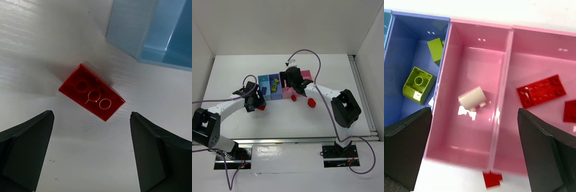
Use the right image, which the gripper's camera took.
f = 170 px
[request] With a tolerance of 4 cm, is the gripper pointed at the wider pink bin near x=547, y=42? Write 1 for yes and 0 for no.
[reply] 0
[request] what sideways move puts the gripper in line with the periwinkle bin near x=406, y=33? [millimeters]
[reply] left by 101 mm
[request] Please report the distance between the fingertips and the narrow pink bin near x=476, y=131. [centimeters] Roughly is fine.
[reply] approximately 12 cm
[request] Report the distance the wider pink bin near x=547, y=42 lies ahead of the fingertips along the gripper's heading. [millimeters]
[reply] approximately 106 mm
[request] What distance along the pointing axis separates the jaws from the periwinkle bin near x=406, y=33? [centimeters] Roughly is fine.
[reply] approximately 14 cm
